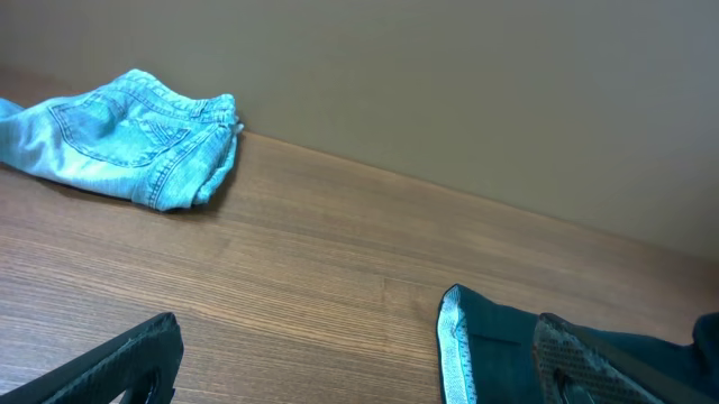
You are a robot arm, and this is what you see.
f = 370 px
does the tool need to go right to center on the blue garment at (126, 140) No.
Going 8 in along the direction the fingers point: short of the blue garment at (126, 140) still? Yes.
